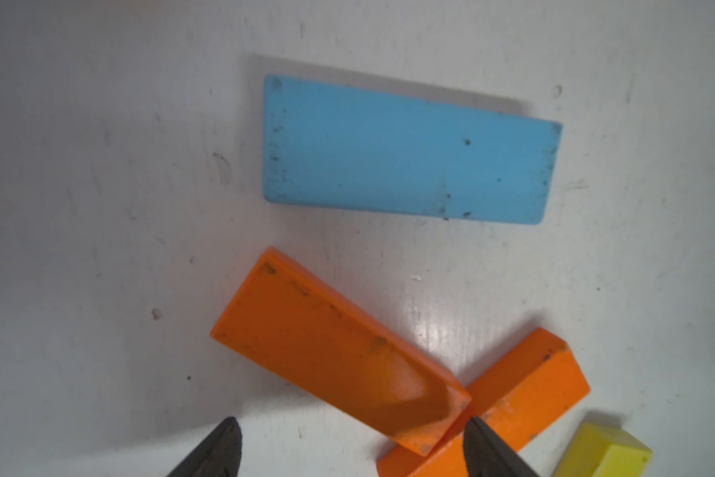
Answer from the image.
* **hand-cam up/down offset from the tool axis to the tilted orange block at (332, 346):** 27 mm up
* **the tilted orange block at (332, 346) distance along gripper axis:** 6 mm
